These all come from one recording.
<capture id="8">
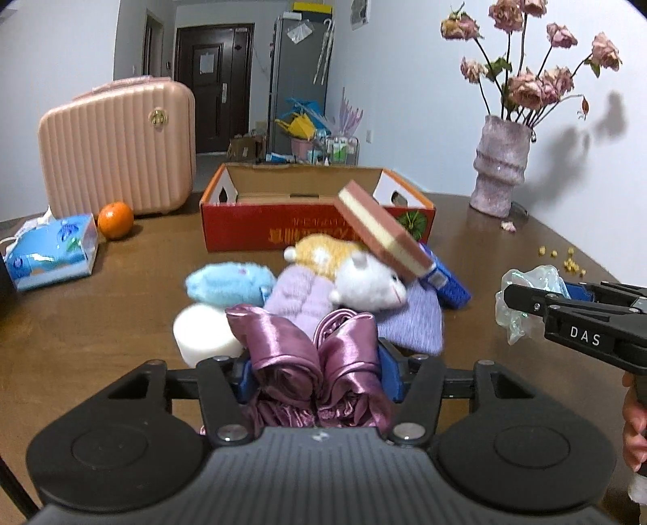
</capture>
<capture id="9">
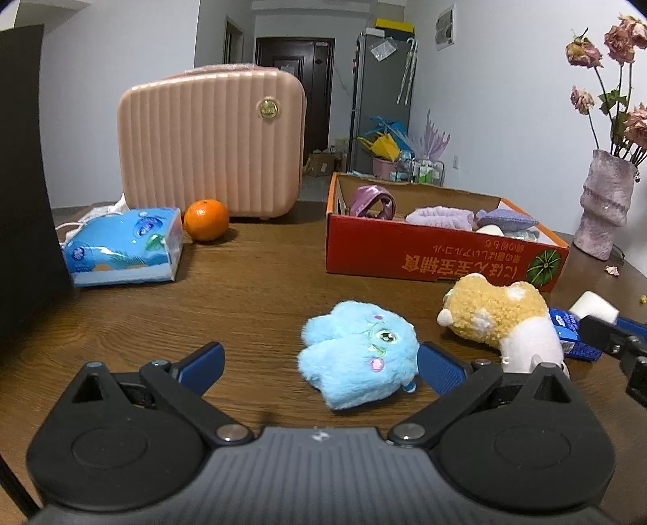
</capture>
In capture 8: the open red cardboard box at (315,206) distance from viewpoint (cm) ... 38.0
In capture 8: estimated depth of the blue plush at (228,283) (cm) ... 24.8
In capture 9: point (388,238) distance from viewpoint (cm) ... 31.6
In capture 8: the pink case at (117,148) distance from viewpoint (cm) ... 38.6
